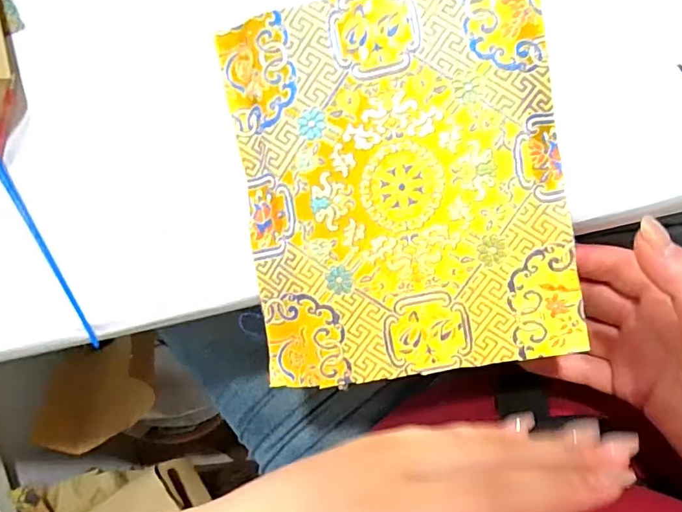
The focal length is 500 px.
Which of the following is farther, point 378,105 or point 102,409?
point 102,409

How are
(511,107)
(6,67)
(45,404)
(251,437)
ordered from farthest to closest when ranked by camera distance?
(45,404), (251,437), (6,67), (511,107)

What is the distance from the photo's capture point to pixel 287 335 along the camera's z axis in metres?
0.267

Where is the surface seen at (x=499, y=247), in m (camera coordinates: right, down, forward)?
(0.079, -0.004, 0.241)

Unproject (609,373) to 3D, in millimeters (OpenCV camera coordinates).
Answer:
(153, 66, 261)

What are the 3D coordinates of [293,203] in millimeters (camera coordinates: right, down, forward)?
(-22, -26, 266)

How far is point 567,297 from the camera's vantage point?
23.1cm

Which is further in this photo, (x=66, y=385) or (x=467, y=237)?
(x=66, y=385)

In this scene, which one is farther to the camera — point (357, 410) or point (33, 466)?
point (33, 466)

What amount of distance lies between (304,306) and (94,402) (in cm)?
60.6

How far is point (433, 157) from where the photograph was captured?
25.1cm

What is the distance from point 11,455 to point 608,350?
0.791 metres

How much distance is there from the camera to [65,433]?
709 millimetres

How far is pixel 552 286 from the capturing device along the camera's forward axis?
0.766 feet

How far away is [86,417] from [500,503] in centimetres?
71.8

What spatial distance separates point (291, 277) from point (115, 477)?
1.936 feet

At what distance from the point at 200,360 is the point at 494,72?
343 millimetres

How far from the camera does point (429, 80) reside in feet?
0.827

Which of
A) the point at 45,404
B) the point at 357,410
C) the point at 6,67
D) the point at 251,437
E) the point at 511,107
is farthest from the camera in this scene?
the point at 45,404

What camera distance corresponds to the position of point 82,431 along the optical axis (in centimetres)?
71.8

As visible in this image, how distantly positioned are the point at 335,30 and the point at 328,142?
0.173 ft

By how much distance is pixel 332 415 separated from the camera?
0.422 m

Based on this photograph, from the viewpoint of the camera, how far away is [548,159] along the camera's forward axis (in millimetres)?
239
